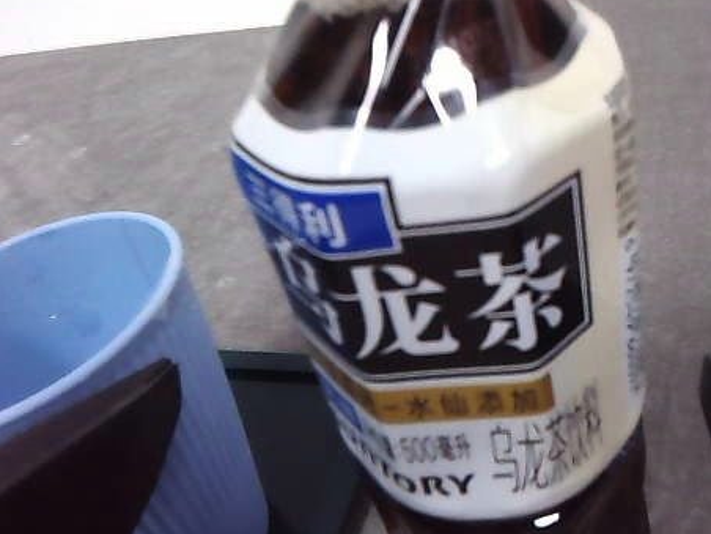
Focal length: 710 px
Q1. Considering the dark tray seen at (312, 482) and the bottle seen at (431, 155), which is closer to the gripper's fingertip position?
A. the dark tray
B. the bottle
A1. B

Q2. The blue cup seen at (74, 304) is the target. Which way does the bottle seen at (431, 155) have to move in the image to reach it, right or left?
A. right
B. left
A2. B

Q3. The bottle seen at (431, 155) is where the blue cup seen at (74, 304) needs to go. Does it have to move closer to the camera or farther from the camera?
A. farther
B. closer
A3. B

